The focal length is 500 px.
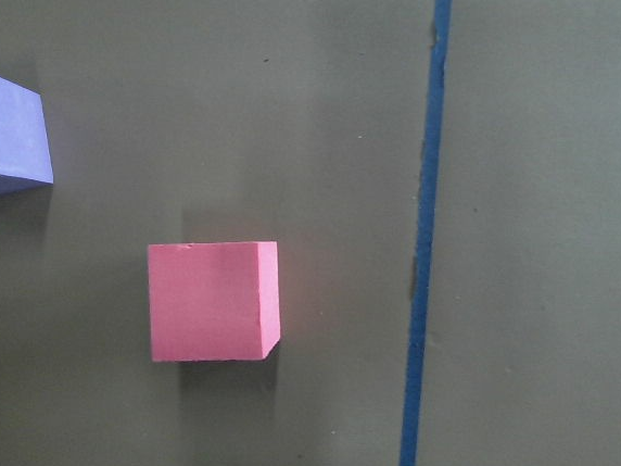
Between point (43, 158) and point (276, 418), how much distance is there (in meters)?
0.226

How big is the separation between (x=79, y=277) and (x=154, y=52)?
15.6cm

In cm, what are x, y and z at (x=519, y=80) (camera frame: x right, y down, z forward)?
(13.0, -9.4, 31.0)

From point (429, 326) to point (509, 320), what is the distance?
0.049 metres

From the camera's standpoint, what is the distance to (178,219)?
1.072 ft

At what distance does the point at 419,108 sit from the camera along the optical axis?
0.315 metres

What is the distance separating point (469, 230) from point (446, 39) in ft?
0.396

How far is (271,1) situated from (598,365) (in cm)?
30.6

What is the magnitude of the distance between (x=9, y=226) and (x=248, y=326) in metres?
0.192

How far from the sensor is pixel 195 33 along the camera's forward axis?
32.8cm

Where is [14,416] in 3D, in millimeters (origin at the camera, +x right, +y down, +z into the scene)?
(-196, 122, 334)

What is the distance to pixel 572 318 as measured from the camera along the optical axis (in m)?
0.306

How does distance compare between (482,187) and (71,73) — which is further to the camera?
(71,73)

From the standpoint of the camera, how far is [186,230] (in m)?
0.326

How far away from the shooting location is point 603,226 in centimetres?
30.5

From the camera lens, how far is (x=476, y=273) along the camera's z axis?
1.021ft

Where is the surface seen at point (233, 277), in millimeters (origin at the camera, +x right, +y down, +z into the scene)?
(-40, 23, 262)

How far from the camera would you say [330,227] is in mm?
319

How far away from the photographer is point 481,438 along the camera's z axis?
12.18 inches
